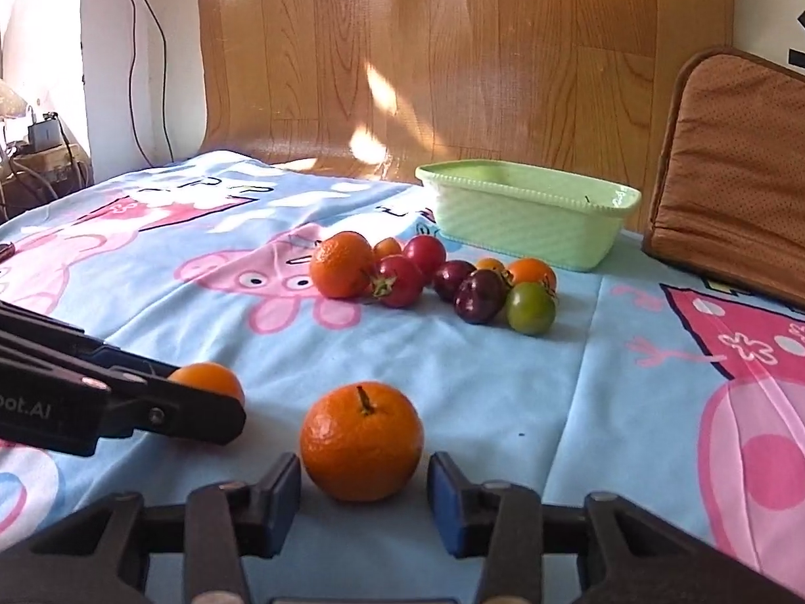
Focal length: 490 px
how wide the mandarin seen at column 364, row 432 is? Best guess: 36 millimeters.
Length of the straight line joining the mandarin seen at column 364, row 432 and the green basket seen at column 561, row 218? They're about 246 millimeters apart.
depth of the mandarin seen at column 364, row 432 137 millimeters.
